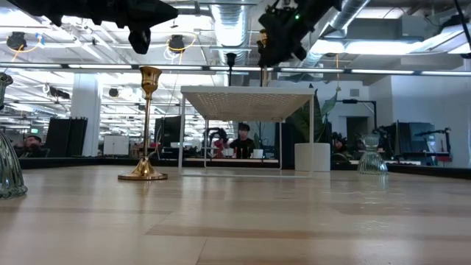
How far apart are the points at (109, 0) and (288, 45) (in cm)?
38.5
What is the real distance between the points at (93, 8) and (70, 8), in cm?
3.8
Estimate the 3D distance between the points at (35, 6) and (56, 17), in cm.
3.0
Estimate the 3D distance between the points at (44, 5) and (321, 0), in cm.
50.9
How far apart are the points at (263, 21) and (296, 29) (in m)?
0.086
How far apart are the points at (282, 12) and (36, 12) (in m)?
0.485
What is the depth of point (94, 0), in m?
0.389
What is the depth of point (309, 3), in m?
0.513
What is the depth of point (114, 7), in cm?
40.4
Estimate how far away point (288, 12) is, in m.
0.542
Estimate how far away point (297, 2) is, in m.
0.565
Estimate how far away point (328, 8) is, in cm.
51.9
